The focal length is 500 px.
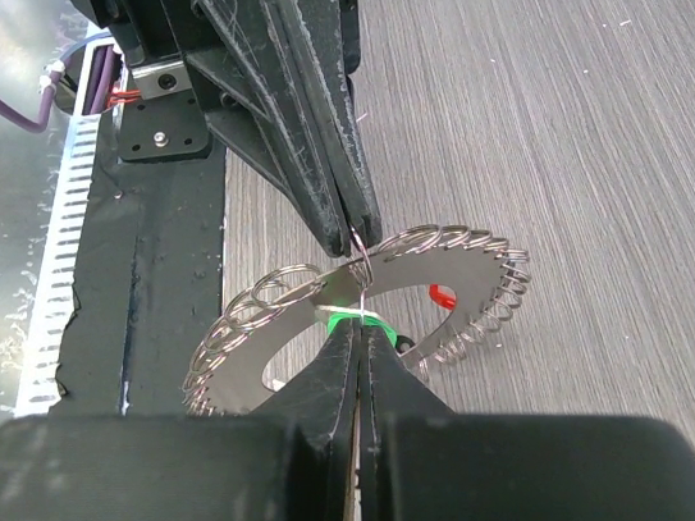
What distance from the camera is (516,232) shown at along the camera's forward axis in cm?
33.2

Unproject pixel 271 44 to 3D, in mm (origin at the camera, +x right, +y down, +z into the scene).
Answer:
(-18, -52, 122)

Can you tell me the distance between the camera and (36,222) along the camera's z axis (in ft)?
1.211

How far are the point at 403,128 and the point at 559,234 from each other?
138 mm

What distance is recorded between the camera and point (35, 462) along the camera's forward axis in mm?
33

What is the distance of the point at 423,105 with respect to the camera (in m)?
0.386

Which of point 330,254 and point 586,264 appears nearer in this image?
point 330,254

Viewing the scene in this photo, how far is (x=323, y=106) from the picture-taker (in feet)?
0.411

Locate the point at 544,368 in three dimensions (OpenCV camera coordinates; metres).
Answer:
(0.117, 0.064, 0.291)

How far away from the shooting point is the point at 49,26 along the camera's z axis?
46.4 cm

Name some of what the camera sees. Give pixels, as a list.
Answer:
- small red tag [443, 296]
- wide grey metal keyring [470, 274]
- bright green plastic tag [332, 324]

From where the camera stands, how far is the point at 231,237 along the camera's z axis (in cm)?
35.0

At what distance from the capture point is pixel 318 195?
5.01 inches

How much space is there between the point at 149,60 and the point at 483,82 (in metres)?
0.251

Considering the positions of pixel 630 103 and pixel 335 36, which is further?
pixel 630 103

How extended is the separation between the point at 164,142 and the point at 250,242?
0.358 ft

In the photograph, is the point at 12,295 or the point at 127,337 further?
the point at 12,295

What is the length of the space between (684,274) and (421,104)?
8.58 inches
